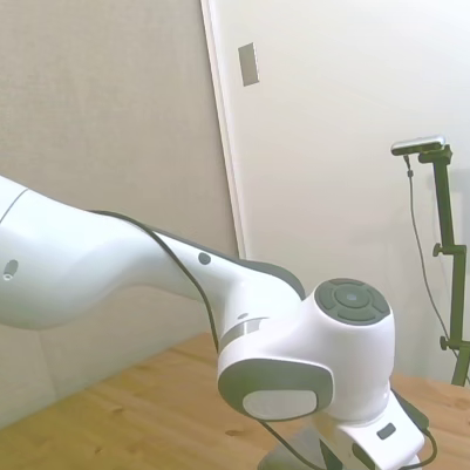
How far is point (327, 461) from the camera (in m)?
0.627
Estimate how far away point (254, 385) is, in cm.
41.6
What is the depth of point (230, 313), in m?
0.484
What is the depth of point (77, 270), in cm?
35.8
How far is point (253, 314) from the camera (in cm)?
46.1
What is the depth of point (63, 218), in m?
0.366
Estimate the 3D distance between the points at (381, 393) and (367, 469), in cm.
10.7
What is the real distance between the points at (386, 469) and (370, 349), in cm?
13.1
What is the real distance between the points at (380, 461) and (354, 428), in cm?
3.9
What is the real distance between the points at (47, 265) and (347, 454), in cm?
38.9
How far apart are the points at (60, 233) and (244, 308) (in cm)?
19.0
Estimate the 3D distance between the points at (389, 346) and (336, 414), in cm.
9.8
